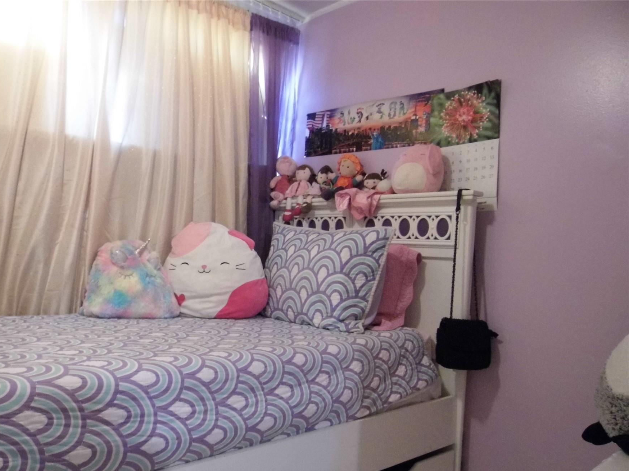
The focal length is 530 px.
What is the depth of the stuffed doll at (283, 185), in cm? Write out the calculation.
Edge pixels: (289, 156), (273, 209)
Physical size ≈ 28.1 cm
Size in the image = sqrt((289 - 273)^2 + (209 - 156)^2) = 55 px
Distance from the camera = focal length * physical size / size in the image = 530 * 28.1 / 55 = 270.8 cm
